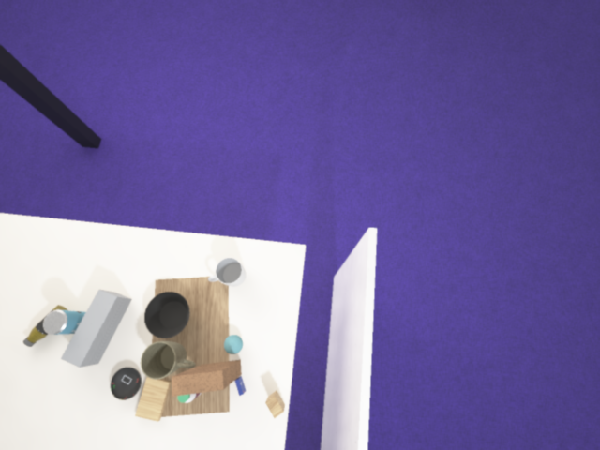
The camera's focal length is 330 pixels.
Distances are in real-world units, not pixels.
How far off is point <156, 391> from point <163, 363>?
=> 3.0 inches
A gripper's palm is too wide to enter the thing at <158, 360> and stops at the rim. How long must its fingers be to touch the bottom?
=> 4.4 inches
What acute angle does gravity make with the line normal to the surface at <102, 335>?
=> 89°
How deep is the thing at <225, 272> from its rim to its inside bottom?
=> 3.5 inches
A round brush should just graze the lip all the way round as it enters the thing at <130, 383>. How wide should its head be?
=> 3.4 inches
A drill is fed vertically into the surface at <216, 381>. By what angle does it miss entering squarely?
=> 0°
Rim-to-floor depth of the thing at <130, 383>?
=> 0.9 inches
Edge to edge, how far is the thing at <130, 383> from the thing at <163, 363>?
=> 2.2 inches
